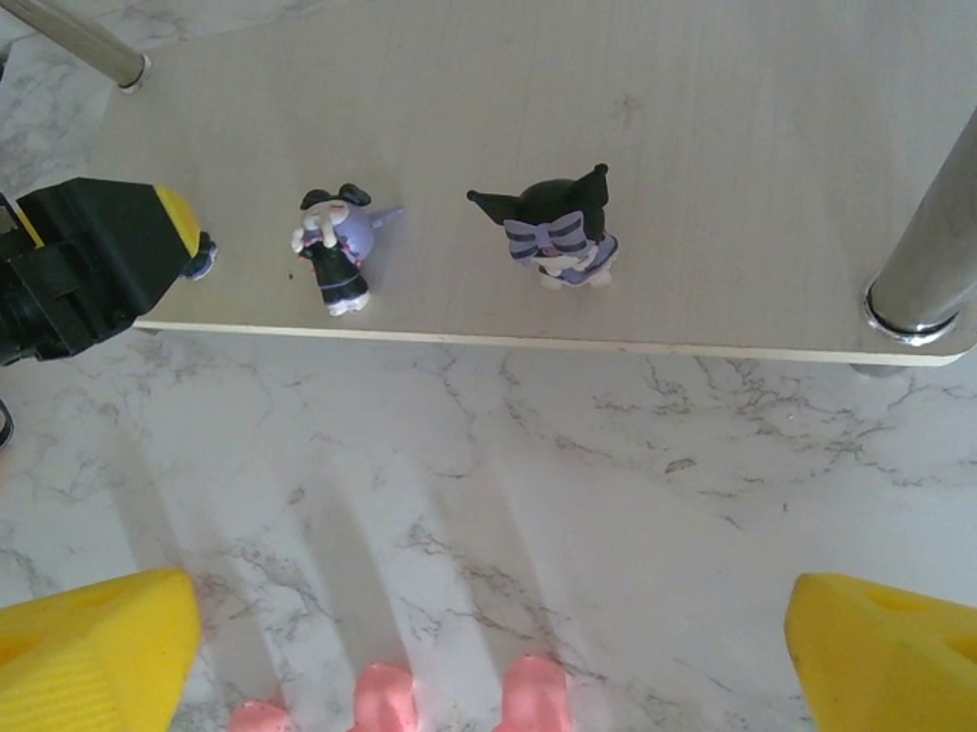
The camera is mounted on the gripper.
To line up with the figurine at (557,235), the gripper must shift right.
Moving straight along its axis, the tool tip reaches the level of the figurine at (557,235) after 0.146 m.
In the tool frame, the figurine at (557,235)'s up/down displacement from the approach line is 0.026 m up.
